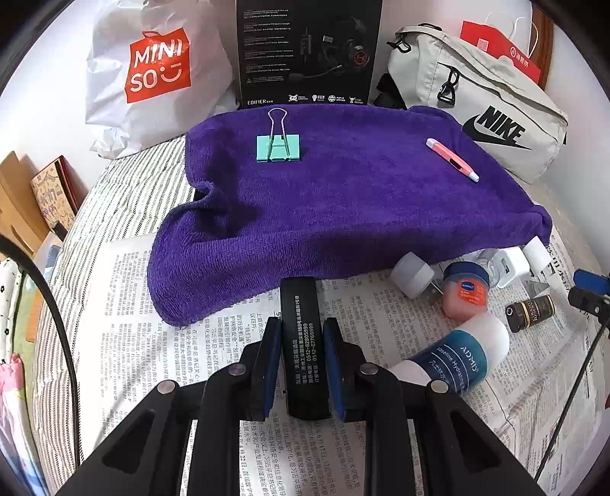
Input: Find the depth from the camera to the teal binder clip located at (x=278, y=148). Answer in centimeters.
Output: ~20.6 cm
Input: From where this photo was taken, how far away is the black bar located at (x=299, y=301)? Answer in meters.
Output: ~0.126 m
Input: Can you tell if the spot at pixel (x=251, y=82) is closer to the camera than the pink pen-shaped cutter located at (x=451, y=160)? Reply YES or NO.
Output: NO
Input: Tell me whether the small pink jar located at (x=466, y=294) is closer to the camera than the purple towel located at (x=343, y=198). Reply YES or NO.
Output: YES
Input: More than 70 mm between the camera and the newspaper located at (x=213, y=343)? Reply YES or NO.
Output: YES
